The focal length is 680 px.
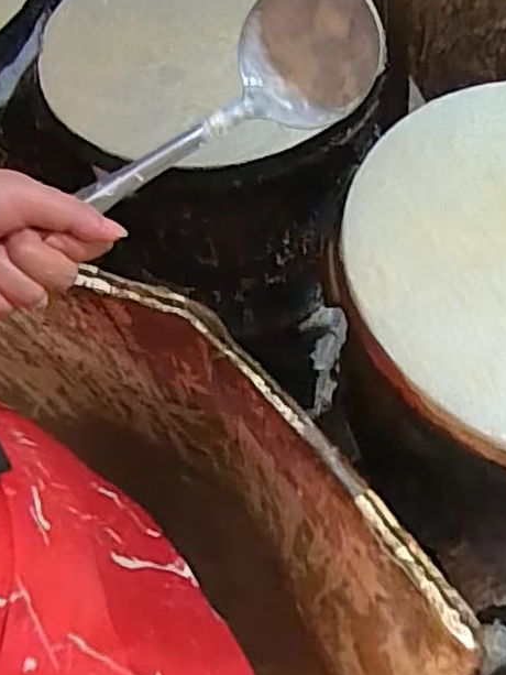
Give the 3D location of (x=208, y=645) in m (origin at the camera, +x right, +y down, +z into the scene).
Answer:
(-0.040, 0.270, 0.686)

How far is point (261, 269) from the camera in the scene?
88.1cm

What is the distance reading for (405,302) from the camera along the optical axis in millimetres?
563

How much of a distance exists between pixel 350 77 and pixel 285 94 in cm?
4.5

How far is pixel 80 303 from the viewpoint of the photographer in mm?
768

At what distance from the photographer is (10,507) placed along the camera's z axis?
18.21 inches

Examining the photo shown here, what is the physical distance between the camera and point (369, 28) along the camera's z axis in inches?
15.40

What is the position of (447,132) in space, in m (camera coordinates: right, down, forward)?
(0.189, -0.200, 0.634)

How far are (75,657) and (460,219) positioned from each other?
0.434 metres

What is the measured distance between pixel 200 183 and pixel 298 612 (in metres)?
0.862

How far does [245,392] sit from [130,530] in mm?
175

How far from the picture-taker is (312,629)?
125.2 cm

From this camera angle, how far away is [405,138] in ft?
2.107

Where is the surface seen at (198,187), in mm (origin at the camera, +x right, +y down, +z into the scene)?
(-55, -155, 677)

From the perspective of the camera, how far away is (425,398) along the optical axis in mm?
540

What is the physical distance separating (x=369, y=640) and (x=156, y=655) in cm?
38.4

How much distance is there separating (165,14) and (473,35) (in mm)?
863

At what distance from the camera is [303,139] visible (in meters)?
0.659
